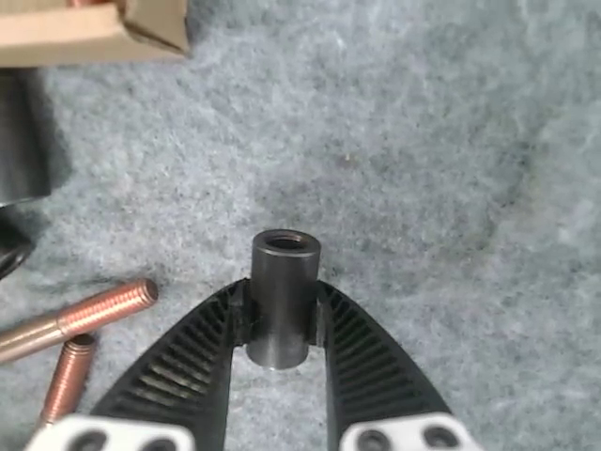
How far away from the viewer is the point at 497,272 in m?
0.13

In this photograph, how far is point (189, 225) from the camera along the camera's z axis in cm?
13.2

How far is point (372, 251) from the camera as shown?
0.431ft

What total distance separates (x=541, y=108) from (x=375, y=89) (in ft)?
0.15

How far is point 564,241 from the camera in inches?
5.01

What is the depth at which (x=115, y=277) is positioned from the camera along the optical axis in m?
0.14

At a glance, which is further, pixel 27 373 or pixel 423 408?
pixel 27 373

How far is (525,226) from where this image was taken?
4.99 inches

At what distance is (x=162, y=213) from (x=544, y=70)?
118mm

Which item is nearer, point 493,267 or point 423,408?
point 423,408

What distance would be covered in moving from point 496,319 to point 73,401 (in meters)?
0.14

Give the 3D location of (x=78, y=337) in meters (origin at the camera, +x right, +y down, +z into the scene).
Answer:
(-0.076, 0.036, 0.139)

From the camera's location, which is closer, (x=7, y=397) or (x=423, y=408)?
(x=423, y=408)

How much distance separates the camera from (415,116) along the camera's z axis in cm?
12.1

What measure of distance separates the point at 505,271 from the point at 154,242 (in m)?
0.11

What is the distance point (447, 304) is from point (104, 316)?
0.11 metres

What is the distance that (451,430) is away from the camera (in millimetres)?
75

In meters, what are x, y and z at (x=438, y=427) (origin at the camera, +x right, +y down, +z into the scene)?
(0.023, 0.036, 0.076)

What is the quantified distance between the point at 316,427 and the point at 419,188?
88 millimetres

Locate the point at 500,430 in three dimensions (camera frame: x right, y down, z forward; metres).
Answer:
(0.064, 0.068, 0.142)

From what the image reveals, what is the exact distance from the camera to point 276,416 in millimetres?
145
